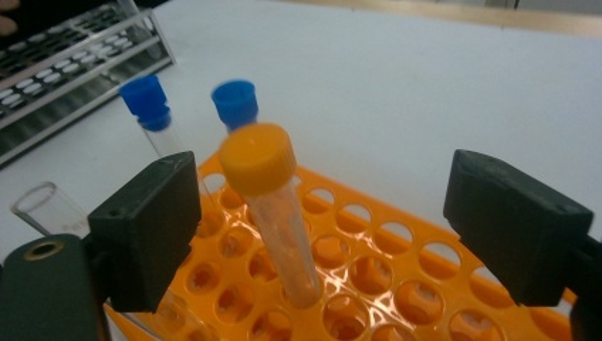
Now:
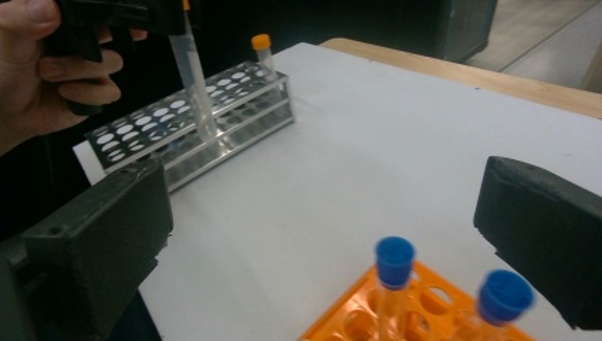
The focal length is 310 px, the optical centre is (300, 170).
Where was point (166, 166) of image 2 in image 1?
[17, 115]
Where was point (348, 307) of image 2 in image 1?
hidden
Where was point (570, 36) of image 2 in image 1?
out of view
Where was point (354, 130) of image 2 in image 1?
[233, 60]
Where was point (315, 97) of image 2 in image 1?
[199, 37]
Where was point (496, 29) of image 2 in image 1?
out of view
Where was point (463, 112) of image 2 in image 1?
[338, 31]
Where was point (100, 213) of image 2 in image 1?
on the gripper
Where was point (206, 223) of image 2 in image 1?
[71, 167]
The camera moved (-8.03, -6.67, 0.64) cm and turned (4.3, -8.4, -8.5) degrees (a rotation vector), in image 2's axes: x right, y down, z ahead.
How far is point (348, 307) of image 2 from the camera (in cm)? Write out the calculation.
Match in image 1: hidden, so can't triangulate
Depth ≈ 19.4 cm
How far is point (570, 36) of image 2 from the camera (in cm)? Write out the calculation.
Match in image 1: out of view, so can't triangulate
Depth ≈ 203.7 cm
